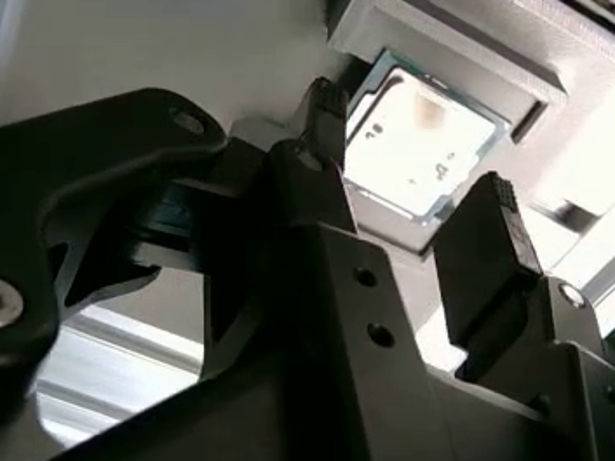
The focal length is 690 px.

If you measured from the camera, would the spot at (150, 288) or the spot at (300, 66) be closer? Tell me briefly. The spot at (300, 66) sits closer.
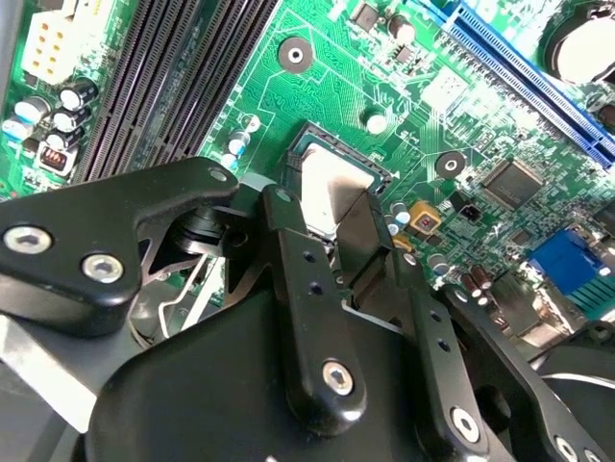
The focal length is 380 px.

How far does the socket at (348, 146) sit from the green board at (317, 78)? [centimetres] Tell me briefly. ~2.8 cm
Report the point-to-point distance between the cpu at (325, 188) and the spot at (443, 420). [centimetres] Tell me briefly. Close to 10.1 cm.
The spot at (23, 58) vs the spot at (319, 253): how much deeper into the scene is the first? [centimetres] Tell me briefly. Just about 2.4 cm.
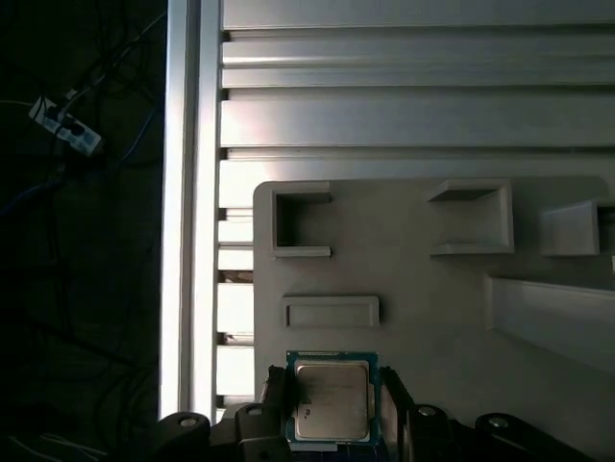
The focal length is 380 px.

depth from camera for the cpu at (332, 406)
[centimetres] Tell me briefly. Roughly 14.9 cm.
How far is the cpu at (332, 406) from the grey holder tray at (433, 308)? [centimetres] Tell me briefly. I'd say 10.7 cm.
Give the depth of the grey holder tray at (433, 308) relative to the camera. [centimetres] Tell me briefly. It's 23.0 cm away.
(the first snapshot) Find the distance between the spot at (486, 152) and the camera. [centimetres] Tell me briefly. 17.4 cm.
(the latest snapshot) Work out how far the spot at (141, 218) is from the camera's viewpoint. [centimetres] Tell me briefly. I'd estimate 110.4 cm.
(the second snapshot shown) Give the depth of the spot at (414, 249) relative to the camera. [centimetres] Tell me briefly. Looks like 18.0 cm.
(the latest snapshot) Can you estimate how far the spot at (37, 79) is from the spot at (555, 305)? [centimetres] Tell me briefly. Roughly 142.1 cm.
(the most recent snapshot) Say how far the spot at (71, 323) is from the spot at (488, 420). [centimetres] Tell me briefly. approx 125.5 cm
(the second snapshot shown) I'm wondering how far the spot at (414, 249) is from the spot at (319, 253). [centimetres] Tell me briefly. Roughly 9.9 cm.
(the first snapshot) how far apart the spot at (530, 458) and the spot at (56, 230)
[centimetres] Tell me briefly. Best guess: 6.7 cm.
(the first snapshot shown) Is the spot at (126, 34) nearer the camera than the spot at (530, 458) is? No.
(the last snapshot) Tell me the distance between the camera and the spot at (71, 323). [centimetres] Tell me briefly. Somewhere near 109.8 cm.
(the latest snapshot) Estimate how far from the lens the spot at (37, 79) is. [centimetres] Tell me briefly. Looks like 112.6 cm.
